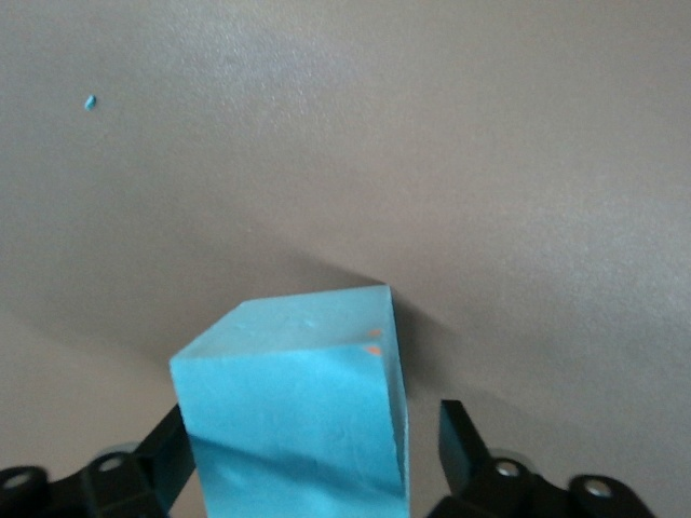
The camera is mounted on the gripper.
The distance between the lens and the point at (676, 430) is 0.164 m.
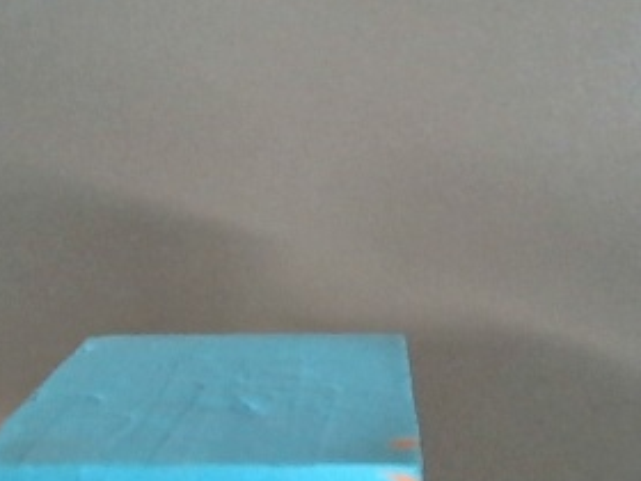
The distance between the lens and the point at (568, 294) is 0.241 m.
